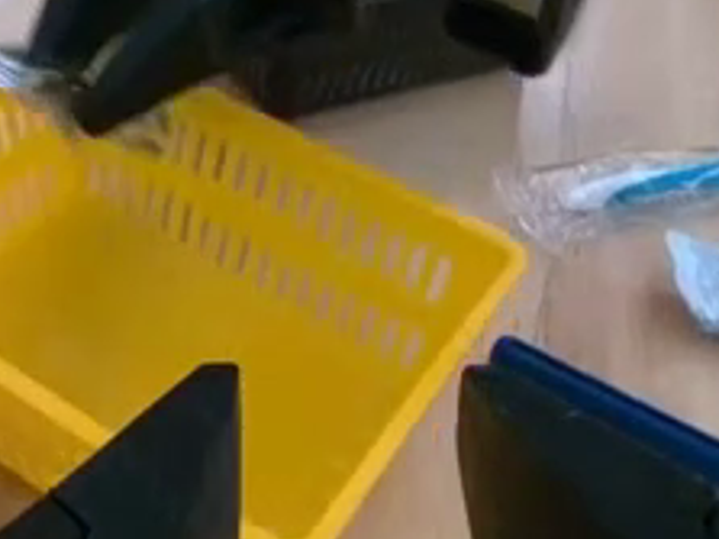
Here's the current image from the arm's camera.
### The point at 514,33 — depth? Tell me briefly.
Its depth is about 265 millimetres.

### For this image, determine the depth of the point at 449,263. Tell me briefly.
I'd say 272 millimetres.

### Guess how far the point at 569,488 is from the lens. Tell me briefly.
Depth: 79 millimetres.

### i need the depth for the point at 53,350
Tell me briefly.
I'd estimate 280 millimetres.

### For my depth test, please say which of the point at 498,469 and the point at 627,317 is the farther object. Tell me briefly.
It's the point at 627,317.

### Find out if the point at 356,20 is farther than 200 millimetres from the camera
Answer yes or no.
yes

